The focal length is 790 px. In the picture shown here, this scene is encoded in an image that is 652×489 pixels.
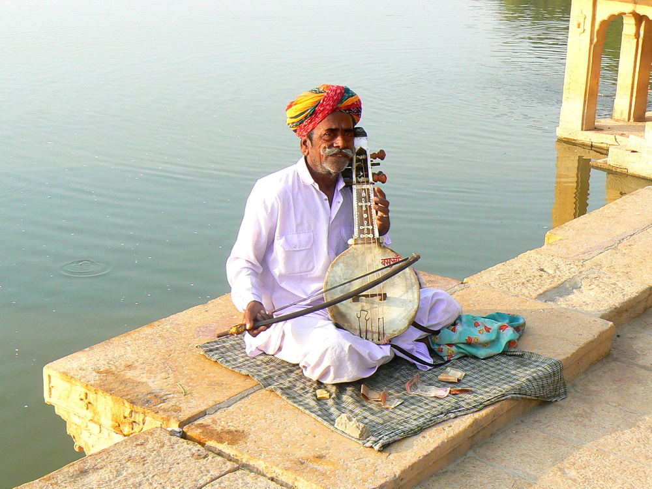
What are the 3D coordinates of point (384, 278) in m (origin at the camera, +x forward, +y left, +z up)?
(2.86, -0.21, -0.12)

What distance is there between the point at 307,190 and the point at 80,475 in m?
1.31

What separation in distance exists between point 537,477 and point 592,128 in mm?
8241

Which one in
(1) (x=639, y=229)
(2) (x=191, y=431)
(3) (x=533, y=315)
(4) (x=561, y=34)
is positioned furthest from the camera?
(4) (x=561, y=34)

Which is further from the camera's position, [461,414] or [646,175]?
[646,175]

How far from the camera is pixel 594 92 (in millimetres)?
9656

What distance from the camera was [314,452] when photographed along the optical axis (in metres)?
2.52

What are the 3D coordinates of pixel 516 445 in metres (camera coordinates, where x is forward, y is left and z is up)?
(2.78, -0.67, -0.71)

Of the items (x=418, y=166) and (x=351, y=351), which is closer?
(x=351, y=351)

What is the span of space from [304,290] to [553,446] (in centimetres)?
108

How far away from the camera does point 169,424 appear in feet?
8.84

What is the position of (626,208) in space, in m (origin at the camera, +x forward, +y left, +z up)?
(5.29, -2.01, 0.24)

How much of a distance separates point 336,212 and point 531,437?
110cm

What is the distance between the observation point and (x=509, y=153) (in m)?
9.37

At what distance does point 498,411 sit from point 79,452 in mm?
2080

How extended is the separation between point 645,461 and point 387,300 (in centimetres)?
105

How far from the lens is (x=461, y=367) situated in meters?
3.06

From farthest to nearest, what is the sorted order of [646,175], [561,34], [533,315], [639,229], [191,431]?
1. [561,34]
2. [646,175]
3. [639,229]
4. [533,315]
5. [191,431]

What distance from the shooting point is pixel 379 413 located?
107 inches

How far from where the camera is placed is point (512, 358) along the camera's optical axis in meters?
3.13

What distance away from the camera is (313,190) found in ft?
10.1

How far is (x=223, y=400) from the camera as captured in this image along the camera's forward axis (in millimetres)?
2818
